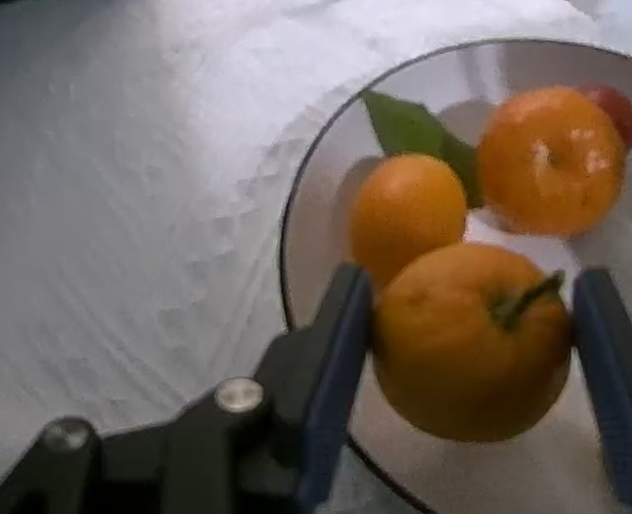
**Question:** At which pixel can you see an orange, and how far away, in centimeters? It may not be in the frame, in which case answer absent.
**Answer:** (472, 347), 10.7 cm

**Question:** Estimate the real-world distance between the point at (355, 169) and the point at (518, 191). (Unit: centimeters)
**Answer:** 4.7 cm

